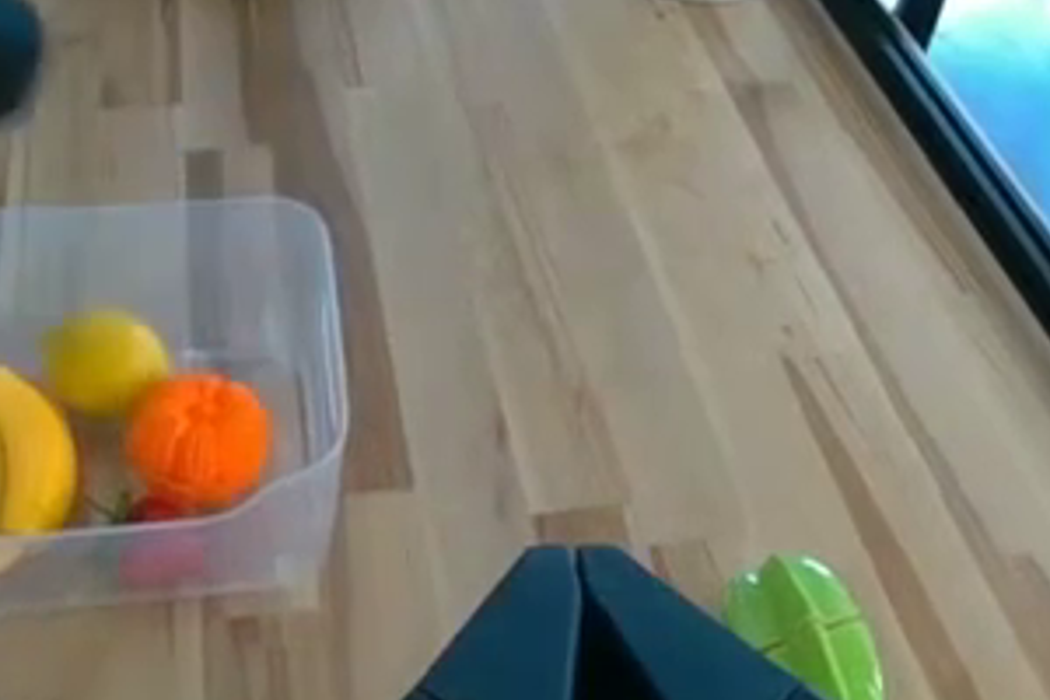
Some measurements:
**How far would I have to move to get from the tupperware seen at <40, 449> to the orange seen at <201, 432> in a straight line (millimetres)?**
60 mm

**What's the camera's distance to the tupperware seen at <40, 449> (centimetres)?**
42.4 cm

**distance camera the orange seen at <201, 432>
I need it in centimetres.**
42.9 cm

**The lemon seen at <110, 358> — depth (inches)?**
17.7 in

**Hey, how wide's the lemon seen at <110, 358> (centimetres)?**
5.1 cm

